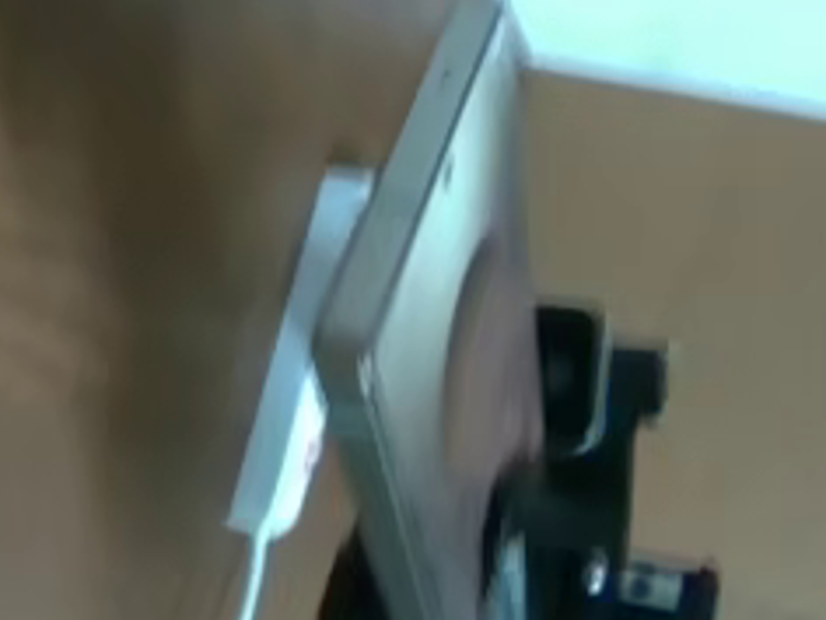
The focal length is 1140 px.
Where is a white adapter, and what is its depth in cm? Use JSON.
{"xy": [288, 415], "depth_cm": 65.4}
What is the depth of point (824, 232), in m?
0.98
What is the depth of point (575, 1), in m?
0.90
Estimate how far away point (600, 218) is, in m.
1.04
